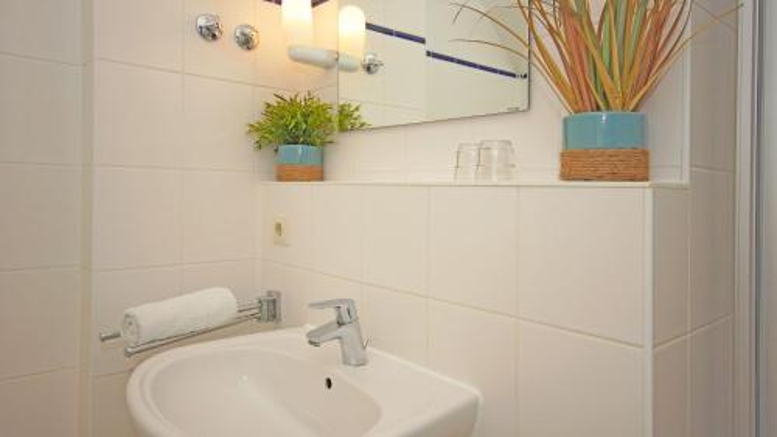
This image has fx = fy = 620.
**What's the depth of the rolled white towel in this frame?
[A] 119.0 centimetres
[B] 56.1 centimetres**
A

